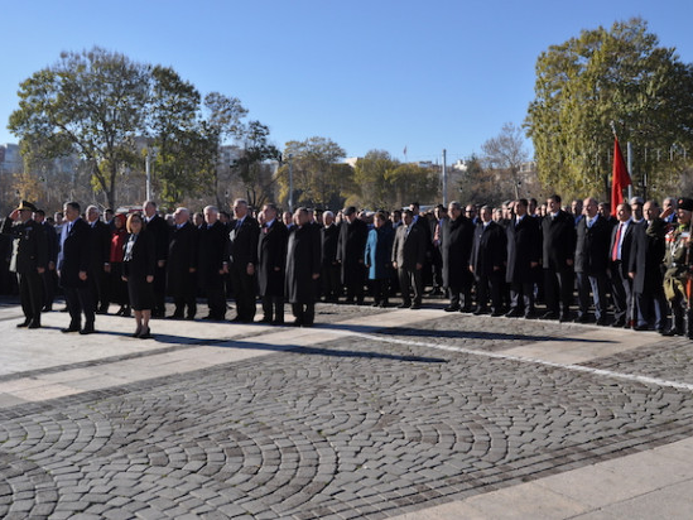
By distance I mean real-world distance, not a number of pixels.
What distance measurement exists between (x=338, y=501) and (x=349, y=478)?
0.39 metres

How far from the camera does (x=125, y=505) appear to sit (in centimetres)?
443

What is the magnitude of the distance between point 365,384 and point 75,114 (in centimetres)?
3592

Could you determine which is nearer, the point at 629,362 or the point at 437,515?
the point at 437,515

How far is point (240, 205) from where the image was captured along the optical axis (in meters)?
12.3

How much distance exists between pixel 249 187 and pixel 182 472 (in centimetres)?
5217

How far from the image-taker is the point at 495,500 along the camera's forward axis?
4.34 m

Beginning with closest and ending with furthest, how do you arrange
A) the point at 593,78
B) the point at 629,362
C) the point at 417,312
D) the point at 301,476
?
the point at 301,476 → the point at 629,362 → the point at 417,312 → the point at 593,78

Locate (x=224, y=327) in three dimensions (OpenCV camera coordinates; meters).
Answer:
(-2.06, 1.14, 12.02)

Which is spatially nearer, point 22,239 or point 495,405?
point 495,405

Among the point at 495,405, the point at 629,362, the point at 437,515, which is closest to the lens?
the point at 437,515

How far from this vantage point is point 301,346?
9973 millimetres

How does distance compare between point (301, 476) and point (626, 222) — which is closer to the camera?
point (301, 476)

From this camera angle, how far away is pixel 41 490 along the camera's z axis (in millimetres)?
4742

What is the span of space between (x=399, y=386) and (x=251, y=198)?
6577cm

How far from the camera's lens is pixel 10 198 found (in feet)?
247

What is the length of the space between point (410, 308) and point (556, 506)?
30.7 feet

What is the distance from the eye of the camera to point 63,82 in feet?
127

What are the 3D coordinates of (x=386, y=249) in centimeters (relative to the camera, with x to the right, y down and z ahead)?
(80, -21, 1410)

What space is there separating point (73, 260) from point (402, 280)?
5.83 meters

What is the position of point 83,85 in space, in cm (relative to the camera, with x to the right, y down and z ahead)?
(-1427, -950, 3890)

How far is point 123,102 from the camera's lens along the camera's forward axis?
39.9 meters

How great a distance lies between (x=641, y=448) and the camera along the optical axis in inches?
205
